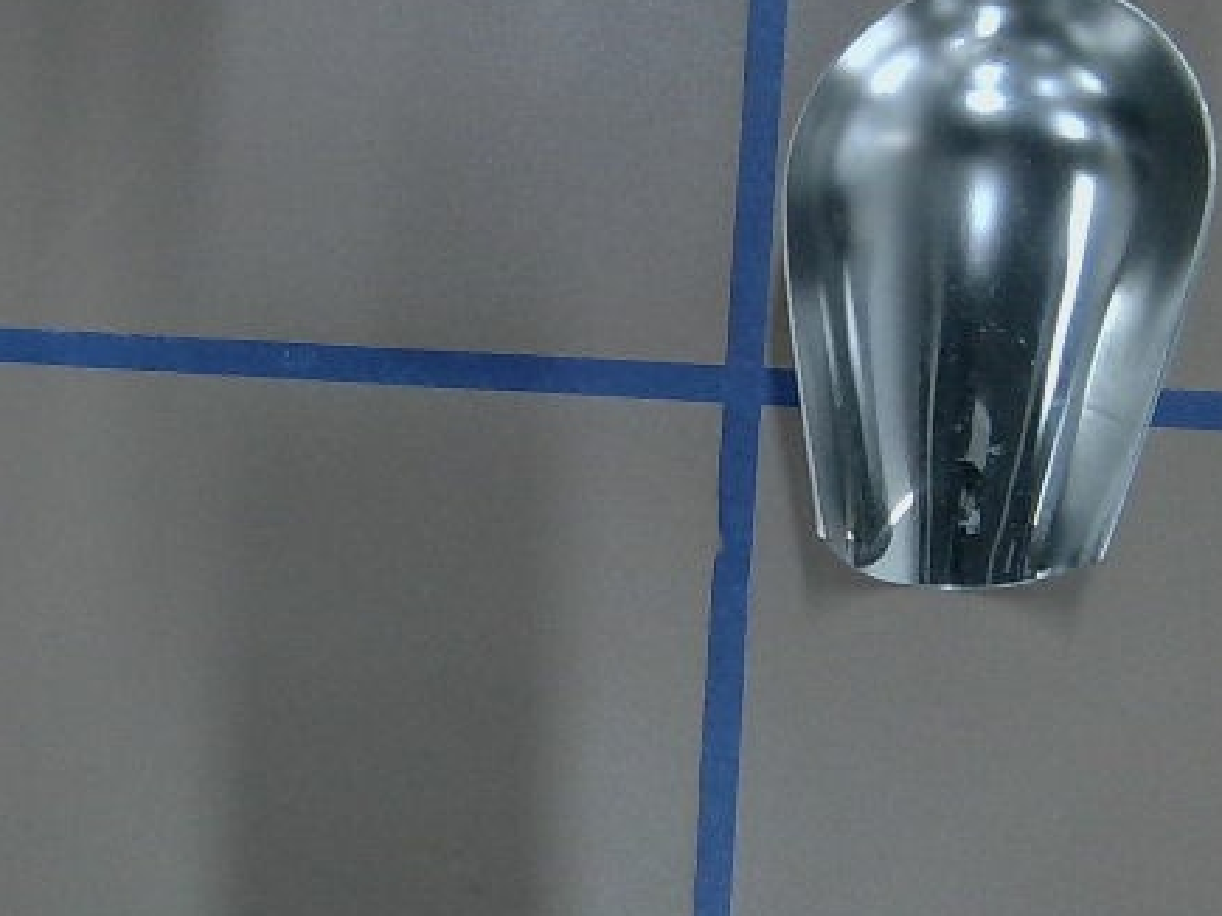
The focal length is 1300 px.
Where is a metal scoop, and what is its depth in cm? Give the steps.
Location: (1001, 296)
Opposite edges: (791, 145), (1208, 204)
Size in pixels = √((1208 − 791)² + (204 − 145)²) = 421 px
Physical size ≈ 9.5 cm
Depth = focal length × physical size ÷ size in pixels = 1300 × 9.5 ÷ 421 = 29.3 cm
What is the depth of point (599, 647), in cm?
34.5
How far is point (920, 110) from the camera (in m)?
0.299
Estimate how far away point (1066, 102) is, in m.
0.294
